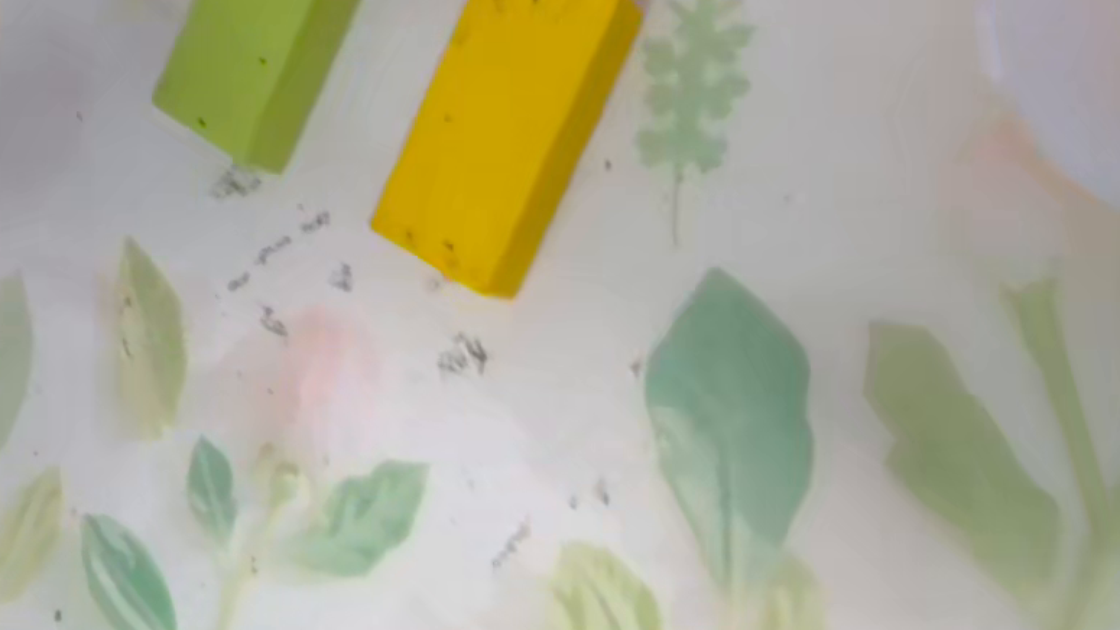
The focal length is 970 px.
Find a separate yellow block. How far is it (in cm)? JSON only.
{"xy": [542, 36], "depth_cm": 18.6}
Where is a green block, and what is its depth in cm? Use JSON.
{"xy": [272, 12], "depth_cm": 21.2}
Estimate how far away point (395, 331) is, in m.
0.211
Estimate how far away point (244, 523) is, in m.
0.223
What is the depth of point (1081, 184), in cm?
16.1
